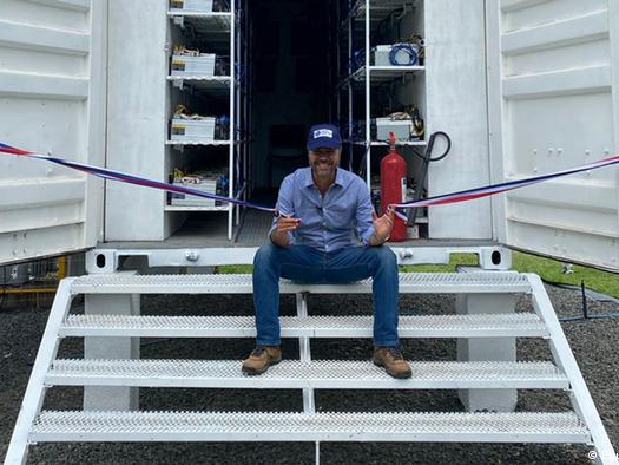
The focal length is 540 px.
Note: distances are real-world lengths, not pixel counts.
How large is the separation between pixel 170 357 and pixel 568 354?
3045 millimetres

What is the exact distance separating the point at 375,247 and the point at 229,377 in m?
1.01

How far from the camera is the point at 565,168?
310 centimetres

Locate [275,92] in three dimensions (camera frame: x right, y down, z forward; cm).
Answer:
(-64, -260, 998)

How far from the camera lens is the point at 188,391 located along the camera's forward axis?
371 centimetres

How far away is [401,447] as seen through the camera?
2.98 m

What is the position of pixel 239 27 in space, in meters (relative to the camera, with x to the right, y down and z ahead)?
(-0.65, -1.89, 4.96)

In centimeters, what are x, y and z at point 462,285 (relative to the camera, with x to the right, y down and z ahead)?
(87, 30, 309)

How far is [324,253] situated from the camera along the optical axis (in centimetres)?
295

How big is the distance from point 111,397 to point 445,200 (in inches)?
90.1

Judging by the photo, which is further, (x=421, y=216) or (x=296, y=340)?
(x=296, y=340)

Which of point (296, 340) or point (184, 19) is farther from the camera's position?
point (296, 340)

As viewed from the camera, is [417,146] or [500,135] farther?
[417,146]

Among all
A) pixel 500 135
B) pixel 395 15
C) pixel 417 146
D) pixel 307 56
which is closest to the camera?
pixel 500 135

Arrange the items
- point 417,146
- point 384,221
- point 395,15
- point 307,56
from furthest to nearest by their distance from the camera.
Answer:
point 307,56 > point 395,15 > point 417,146 > point 384,221

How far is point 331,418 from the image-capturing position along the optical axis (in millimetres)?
2492

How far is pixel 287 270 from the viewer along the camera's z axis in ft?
9.63

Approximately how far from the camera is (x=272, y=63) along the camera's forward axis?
32.7ft

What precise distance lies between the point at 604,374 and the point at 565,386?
201cm

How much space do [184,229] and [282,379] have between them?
205 cm

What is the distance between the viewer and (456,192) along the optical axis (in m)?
3.56

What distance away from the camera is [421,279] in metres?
3.19

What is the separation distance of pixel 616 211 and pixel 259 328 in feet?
6.29
